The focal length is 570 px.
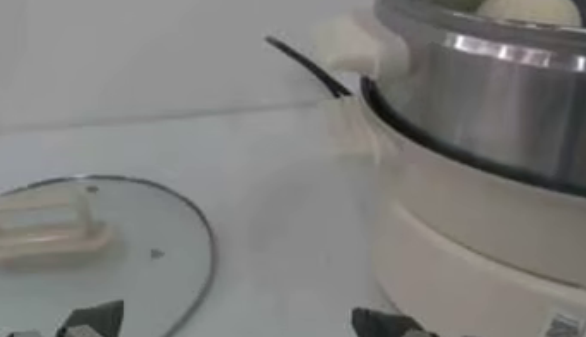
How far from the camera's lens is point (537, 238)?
0.296 metres

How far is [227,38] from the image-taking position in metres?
0.664

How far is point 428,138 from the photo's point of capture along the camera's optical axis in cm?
31.4

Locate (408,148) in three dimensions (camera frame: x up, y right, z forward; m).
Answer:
(0.011, 0.062, 0.324)

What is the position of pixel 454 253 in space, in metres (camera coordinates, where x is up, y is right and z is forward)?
(-0.048, 0.089, 0.333)

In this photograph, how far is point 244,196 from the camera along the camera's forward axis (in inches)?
21.97

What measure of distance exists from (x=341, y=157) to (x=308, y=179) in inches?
9.21

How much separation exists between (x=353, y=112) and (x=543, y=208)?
0.428 feet

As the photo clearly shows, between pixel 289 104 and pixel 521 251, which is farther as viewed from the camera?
pixel 289 104

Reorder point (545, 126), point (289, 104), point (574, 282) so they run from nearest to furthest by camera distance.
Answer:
point (545, 126), point (574, 282), point (289, 104)

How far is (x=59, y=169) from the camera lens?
598 mm

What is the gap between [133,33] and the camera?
2.105ft

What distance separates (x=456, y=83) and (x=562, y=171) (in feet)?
0.200

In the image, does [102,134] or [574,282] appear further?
[102,134]

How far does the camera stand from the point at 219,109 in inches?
27.95

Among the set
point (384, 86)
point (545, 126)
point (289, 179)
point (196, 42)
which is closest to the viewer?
point (545, 126)

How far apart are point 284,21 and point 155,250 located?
0.322 m

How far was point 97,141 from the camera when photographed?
2.138ft

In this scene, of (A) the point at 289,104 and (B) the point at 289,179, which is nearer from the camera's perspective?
(B) the point at 289,179

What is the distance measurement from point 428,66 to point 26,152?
20.06 inches

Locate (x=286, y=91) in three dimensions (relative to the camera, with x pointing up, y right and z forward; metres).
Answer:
(0.095, -0.011, 0.713)

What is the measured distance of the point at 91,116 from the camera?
2.246 feet

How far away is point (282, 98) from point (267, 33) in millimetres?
87
